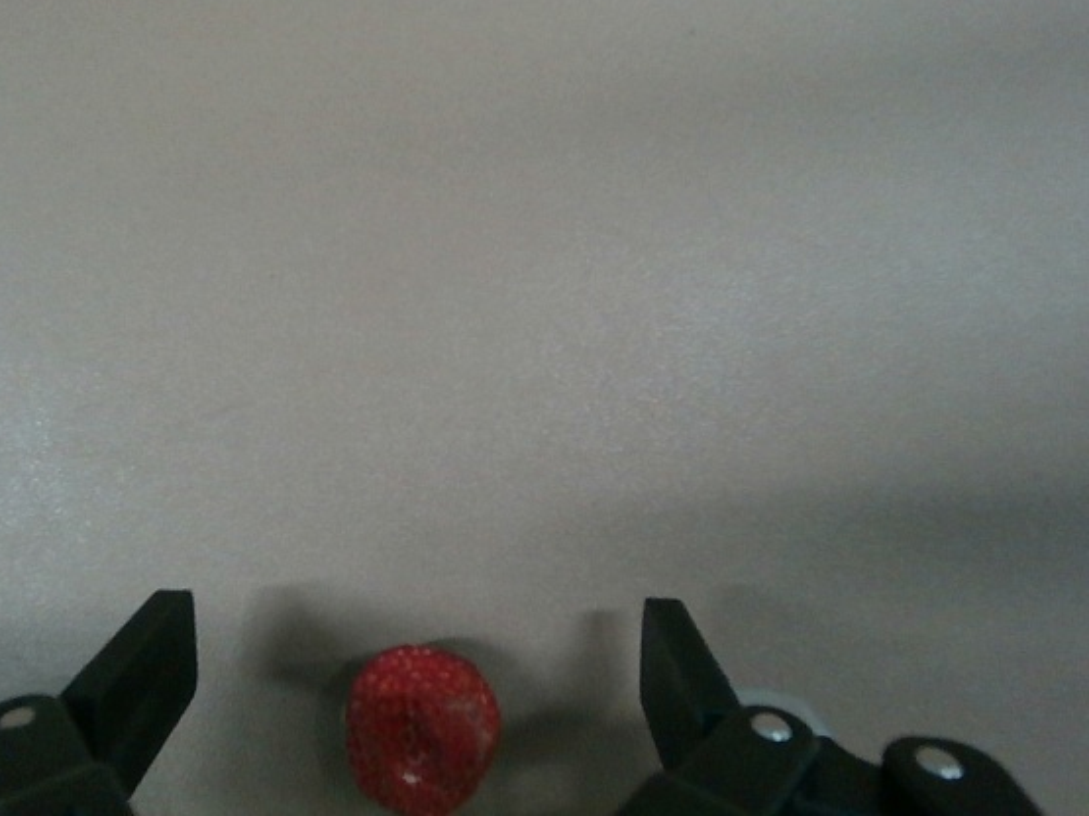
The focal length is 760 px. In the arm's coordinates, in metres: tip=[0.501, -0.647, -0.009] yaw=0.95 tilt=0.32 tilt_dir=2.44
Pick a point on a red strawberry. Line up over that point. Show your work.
Red strawberry: at (424, 716)
Spot straight below the gripper: (419, 641)
Gap right in the image ≈ 0.002 m
Gap up in the image ≈ -0.011 m
Image right, in the arm's axes = (cos(yaw), sin(yaw)) = (cos(0.95), sin(0.95)) = (0.582, 0.813)
Image up, in the arm's axes = (-sin(yaw), cos(yaw)) = (-0.813, 0.582)
Move = gap right × image right + gap up × image up = 0.002 × (0.582, 0.813) + (-0.011) × (-0.813, 0.582) = (0.010, -0.005) m
Goal = tip + move = (0.501, -0.647) + (0.010, -0.005) = (0.511, -0.652) m
Length of the move = √(0.010² + (-0.005)²) = 0.011 m
Lined up before moving (within 0.02 m)? 0.011 < 0.02, so yes
